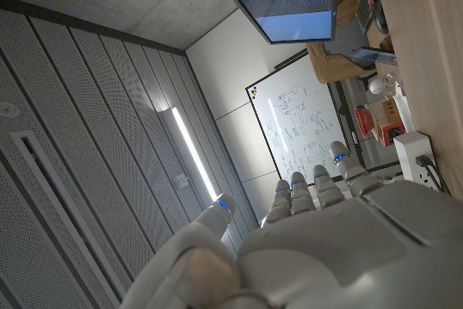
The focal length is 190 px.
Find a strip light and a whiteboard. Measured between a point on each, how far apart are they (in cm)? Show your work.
Strip light: pixel (174, 110), depth ≈ 180.6 cm
Whiteboard: pixel (293, 103), depth ≈ 195.7 cm
Offset across the image ≈ 115.8 cm
Depth offset = 195.7 - 180.6 = 15.1 cm
Straight-line distance = √(offset across the image² + depth offset²) = √(115.8² + 15.1²) = 116.8 cm
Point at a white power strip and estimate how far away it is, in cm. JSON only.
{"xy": [413, 145], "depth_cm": 38.9}
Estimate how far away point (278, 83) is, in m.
1.947
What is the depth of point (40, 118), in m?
1.059
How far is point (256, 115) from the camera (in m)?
2.115
